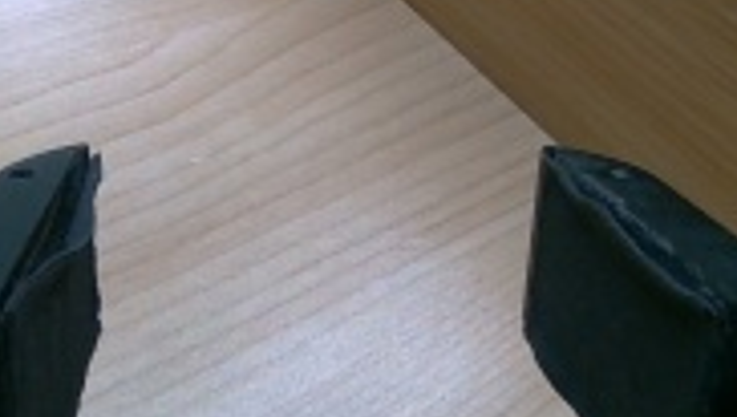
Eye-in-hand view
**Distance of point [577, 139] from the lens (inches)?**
7.4

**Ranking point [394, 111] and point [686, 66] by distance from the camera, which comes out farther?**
point [394, 111]

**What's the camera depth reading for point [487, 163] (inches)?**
7.4

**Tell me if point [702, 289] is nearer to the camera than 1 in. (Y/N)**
N

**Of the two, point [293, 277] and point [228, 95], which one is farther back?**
point [228, 95]

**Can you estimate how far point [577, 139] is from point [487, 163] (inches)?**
0.7

